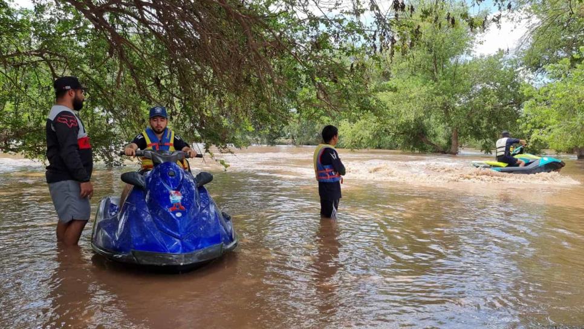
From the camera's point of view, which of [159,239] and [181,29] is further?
[181,29]

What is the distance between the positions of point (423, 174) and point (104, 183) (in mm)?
10469

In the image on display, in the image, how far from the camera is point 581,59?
21.5 m

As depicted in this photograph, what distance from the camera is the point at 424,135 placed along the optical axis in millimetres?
34312

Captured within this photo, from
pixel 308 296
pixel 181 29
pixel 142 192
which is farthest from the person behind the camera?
pixel 181 29

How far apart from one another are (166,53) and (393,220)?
5263 mm

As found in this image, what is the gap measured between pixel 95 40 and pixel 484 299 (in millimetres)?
8426

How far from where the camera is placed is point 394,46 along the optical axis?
19.5ft

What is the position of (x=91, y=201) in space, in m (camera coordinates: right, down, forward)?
(-4.30, 0.79, 8.79)

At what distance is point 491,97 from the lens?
95.6ft

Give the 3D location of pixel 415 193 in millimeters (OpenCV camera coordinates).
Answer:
(3168, 755, 10539)

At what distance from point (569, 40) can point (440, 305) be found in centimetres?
2488

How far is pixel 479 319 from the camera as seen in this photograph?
3.19m

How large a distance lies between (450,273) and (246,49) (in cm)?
386

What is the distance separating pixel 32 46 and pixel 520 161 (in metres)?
14.9

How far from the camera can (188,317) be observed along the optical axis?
3.16 m

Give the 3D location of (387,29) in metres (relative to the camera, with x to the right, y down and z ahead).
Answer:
(1.34, -1.90, 5.75)

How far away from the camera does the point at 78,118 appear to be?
4.59 m

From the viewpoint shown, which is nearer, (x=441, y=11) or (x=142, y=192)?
(x=142, y=192)

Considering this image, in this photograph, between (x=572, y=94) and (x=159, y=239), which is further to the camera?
(x=572, y=94)

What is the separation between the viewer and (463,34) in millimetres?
29547

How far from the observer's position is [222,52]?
239 inches

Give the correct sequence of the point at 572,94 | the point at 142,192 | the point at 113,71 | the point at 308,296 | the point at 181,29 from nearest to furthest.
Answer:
the point at 308,296
the point at 142,192
the point at 181,29
the point at 113,71
the point at 572,94
